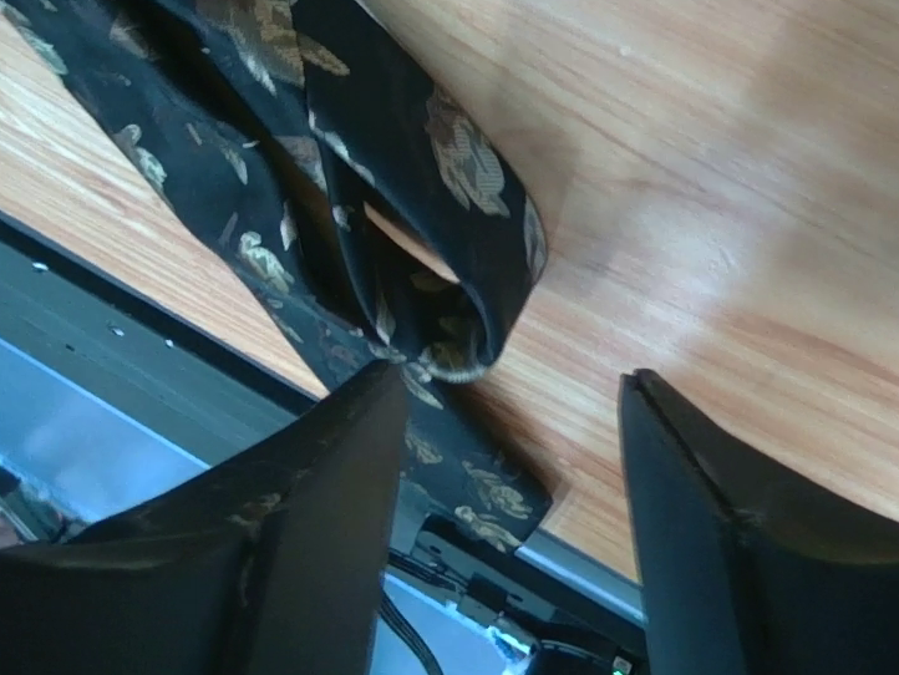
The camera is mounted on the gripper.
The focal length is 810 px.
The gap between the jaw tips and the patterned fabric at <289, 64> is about 7 cm.
